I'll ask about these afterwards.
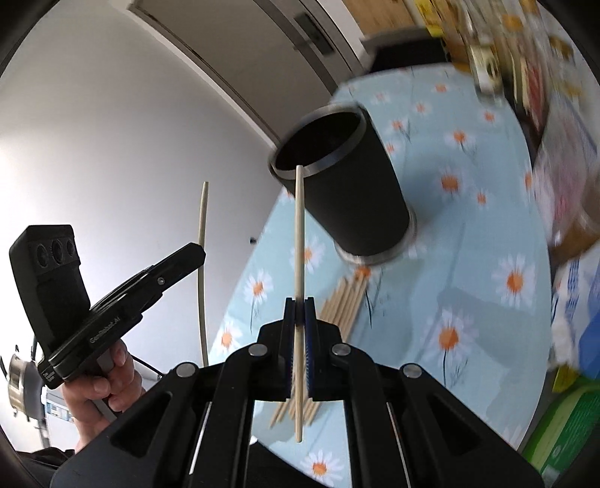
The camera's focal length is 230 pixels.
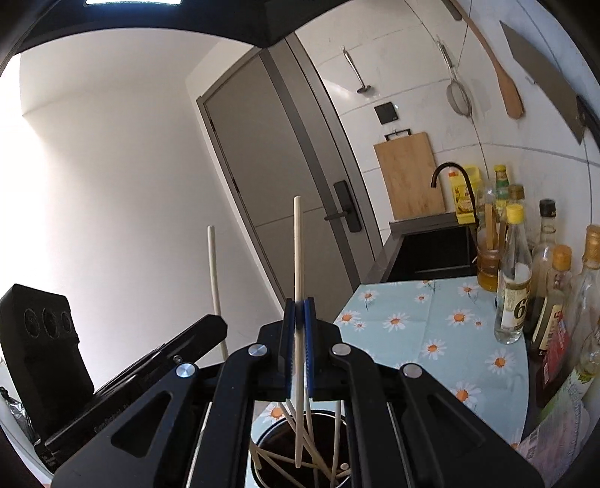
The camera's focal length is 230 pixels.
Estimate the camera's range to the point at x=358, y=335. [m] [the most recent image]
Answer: About 0.506 meters
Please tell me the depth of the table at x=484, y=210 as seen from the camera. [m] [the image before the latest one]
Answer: About 0.216 meters
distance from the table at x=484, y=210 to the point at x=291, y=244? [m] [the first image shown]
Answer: About 0.297 meters
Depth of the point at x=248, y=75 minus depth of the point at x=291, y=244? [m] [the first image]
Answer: About 0.770 meters
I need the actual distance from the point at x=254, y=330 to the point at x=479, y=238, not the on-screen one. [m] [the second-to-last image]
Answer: About 0.342 meters
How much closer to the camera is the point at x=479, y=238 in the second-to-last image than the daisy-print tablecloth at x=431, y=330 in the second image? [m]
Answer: 0.202 meters
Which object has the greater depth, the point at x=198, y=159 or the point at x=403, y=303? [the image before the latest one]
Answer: The point at x=198, y=159
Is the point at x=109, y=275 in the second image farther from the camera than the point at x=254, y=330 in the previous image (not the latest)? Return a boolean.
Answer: True
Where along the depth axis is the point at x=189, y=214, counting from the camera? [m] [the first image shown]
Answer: About 1.343 meters
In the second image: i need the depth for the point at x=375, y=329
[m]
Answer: About 0.498 meters
